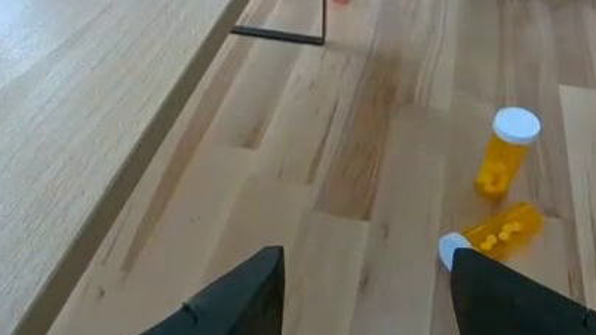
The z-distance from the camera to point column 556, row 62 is 41.7 cm.
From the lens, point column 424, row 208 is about 31.9 cm away.
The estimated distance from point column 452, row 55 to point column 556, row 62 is 9.3 cm.
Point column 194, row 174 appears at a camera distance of 34.7 cm.
